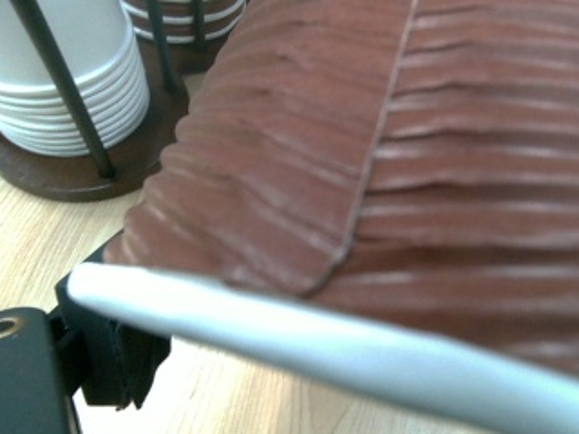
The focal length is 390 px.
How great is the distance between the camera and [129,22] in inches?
7.48

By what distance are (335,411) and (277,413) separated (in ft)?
0.085

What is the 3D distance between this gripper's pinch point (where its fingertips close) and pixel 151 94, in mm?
168

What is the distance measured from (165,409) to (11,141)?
150 millimetres

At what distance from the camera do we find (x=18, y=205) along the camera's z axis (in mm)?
203

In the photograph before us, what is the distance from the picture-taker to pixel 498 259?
54 mm

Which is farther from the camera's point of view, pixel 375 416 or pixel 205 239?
pixel 375 416

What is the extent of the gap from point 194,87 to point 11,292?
14.8cm

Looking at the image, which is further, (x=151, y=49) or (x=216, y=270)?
(x=151, y=49)

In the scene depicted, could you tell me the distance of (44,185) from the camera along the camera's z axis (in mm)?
197

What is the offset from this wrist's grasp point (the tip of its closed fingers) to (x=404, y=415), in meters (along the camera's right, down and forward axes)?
(0.035, 0.090, 0.067)

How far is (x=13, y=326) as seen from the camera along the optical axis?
0.073 m

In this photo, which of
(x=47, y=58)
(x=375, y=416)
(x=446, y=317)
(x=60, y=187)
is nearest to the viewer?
(x=446, y=317)

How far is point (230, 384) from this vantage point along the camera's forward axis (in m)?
0.175

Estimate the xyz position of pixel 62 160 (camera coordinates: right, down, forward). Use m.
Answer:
(-0.112, -0.028, 0.203)

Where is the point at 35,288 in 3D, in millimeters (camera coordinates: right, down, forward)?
(-114, 32, 186)

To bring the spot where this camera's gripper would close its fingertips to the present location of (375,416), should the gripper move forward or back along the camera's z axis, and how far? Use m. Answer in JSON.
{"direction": "forward", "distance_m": 0.065}

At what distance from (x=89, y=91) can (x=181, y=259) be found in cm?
14.3

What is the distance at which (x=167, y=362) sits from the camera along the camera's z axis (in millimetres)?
176

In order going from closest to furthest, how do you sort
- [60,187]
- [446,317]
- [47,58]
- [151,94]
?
[446,317]
[47,58]
[60,187]
[151,94]

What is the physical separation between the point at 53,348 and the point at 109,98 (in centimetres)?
14.8

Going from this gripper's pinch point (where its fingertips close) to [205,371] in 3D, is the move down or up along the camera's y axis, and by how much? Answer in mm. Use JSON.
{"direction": "down", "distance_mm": 67}

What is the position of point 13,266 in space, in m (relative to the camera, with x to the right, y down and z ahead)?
(-0.126, 0.023, 0.189)

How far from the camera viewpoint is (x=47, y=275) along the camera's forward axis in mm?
189

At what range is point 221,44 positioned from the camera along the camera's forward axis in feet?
0.836

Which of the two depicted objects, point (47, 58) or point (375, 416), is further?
point (375, 416)
